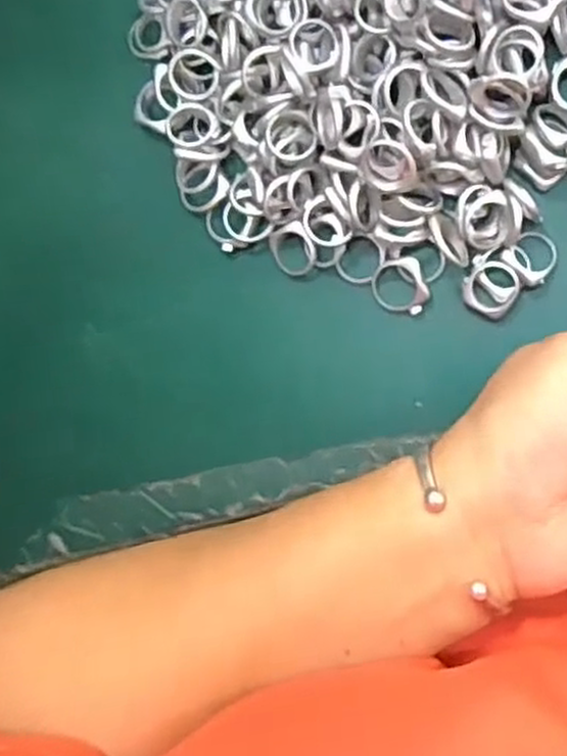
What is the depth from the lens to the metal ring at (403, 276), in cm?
32.3
